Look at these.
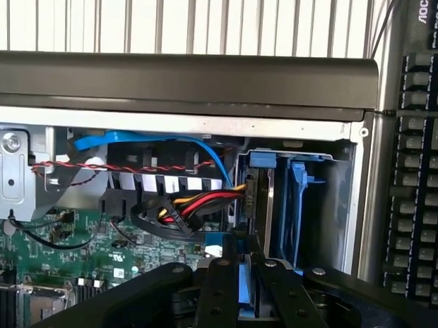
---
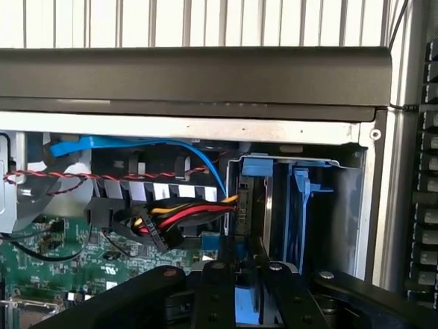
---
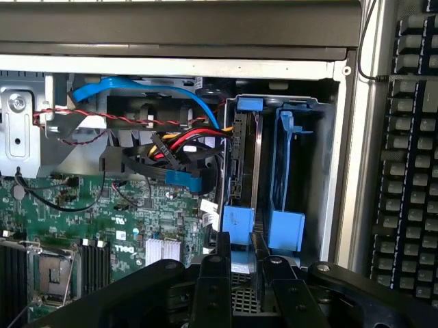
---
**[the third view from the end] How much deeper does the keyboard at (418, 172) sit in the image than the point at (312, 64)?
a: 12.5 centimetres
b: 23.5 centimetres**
a

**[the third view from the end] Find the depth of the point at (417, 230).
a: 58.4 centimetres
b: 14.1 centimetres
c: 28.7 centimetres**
c

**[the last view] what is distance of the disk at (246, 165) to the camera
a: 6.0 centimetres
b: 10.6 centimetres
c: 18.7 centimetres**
c

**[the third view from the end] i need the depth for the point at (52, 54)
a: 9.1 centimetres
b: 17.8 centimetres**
b

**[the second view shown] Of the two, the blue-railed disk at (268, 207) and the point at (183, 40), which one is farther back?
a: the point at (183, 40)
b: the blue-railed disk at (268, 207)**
a

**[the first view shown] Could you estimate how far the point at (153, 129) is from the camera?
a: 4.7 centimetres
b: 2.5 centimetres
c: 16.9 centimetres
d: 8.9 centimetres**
c

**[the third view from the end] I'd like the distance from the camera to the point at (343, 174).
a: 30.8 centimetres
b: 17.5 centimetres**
b

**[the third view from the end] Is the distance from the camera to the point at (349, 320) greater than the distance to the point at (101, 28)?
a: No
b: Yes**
a

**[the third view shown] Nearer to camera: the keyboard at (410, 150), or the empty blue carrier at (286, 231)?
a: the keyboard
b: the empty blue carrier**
b

